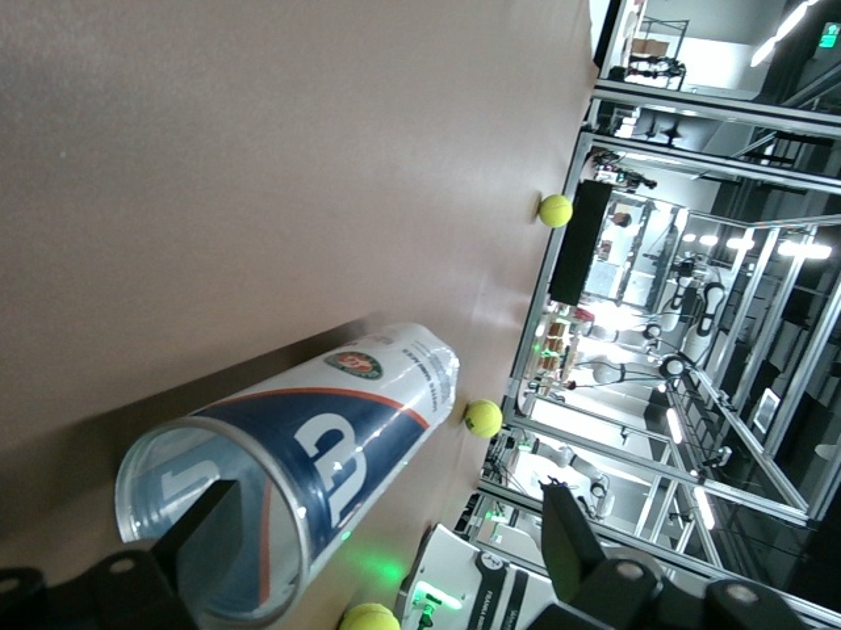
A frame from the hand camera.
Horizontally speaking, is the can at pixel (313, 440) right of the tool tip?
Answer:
no
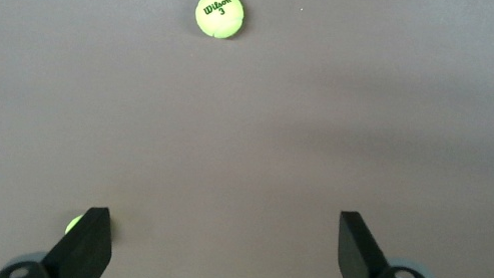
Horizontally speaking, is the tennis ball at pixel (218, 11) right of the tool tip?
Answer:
no
